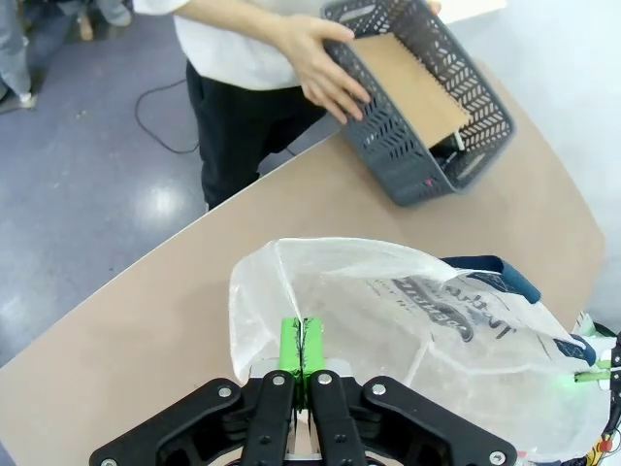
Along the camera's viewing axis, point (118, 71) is 139 cm out.
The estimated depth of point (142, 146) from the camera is 133 cm.
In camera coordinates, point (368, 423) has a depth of 10 cm.
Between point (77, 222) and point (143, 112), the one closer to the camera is point (77, 222).
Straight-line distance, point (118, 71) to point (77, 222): 77 cm.
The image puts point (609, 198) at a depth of 109 cm.
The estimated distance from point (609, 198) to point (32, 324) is 239 cm.
